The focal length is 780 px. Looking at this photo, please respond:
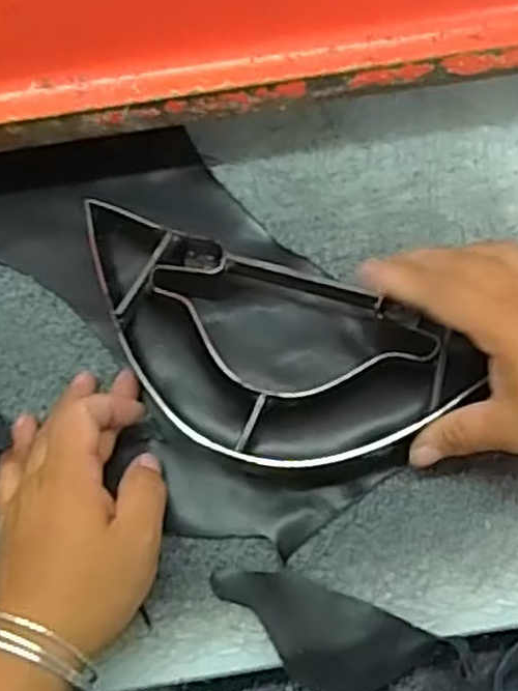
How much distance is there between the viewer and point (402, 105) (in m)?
0.511

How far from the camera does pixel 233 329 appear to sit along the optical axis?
458 millimetres

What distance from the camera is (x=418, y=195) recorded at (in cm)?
48.0

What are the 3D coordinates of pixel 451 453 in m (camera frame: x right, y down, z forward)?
(0.096, 0.053, 0.384)

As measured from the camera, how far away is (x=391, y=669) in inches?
15.23

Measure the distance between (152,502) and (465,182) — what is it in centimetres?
27.5

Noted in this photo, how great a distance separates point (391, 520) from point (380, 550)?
0.016 metres

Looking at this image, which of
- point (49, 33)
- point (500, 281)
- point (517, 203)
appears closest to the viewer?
point (500, 281)

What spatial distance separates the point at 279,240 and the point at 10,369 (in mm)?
175

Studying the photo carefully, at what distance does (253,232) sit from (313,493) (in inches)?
6.44

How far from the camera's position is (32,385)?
0.446 meters

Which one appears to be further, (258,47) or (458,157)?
(458,157)

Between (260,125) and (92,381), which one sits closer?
(92,381)

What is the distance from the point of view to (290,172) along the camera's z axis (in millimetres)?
494

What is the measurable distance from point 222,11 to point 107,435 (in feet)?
0.754

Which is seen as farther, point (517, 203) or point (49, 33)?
point (517, 203)

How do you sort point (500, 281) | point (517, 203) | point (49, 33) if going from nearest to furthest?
point (500, 281) < point (49, 33) < point (517, 203)

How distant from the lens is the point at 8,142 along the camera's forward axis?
0.447 metres

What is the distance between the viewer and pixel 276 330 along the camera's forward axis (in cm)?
45.3

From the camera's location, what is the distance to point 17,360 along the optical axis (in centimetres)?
45.2

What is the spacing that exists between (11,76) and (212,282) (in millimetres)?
159

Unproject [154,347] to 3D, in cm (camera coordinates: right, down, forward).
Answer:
(-5.8, 0.1, 43.4)

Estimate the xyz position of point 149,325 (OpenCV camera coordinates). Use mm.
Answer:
(-62, -11, 441)
